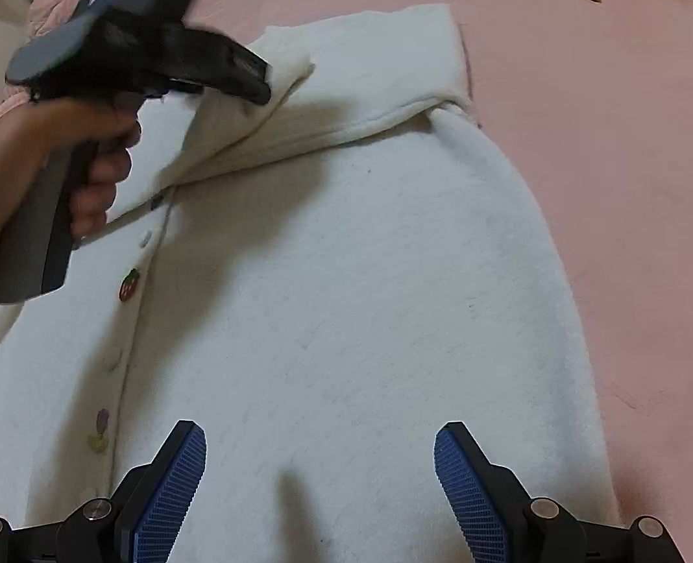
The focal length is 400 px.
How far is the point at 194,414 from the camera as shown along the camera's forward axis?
0.179 m

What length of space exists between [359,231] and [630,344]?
0.142m

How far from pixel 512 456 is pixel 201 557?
0.457 ft

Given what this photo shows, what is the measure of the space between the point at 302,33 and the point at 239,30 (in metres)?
0.185

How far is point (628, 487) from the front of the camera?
4.36 inches

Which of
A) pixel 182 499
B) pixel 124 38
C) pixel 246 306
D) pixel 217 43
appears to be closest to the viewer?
pixel 182 499

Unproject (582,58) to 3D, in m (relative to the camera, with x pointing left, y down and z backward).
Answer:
(-0.189, -0.183, -0.242)

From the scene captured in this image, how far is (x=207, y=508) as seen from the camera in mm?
151

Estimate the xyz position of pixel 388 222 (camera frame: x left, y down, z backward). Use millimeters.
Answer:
(-21, -30, -201)

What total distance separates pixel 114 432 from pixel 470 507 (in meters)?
0.195

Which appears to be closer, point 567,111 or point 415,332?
point 415,332

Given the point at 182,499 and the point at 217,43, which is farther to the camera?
the point at 217,43

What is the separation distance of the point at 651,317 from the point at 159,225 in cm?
30.5

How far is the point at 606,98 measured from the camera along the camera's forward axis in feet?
0.700

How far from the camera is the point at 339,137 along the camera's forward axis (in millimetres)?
243

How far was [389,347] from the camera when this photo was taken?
0.166 meters

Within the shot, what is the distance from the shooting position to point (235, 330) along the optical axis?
197 mm

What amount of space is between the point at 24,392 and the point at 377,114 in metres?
0.340

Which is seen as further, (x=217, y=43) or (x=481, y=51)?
(x=481, y=51)

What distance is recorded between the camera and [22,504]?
18.3cm

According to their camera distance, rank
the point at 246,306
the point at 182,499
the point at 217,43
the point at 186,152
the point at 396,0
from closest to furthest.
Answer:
the point at 182,499
the point at 217,43
the point at 246,306
the point at 186,152
the point at 396,0

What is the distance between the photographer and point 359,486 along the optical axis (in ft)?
0.456

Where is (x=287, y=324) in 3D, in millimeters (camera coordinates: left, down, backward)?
(28, 21, -189)
